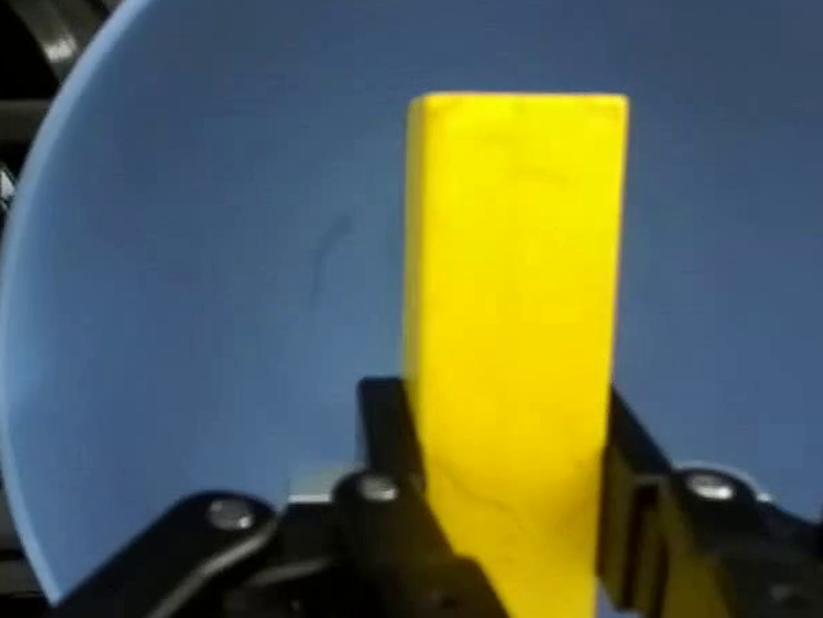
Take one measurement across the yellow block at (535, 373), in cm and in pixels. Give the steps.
Actual size ~ 3.0 cm
Edges: (405, 370), (611, 375)
Size in the image = sqrt((611 - 405)**2 + (375 - 370)**2) = 206 px
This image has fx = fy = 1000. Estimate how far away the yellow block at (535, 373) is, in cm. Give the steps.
Distance from the camera = focal length * actual size / size in the image = 1000 * 3.0 / 206 = 14.6 cm
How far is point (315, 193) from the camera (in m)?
0.21
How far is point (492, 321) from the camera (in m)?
0.15
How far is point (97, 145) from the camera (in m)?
0.16
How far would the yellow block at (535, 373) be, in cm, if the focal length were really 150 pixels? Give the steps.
Distance from the camera = focal length * actual size / size in the image = 150 * 3.0 / 206 = 2.2 cm
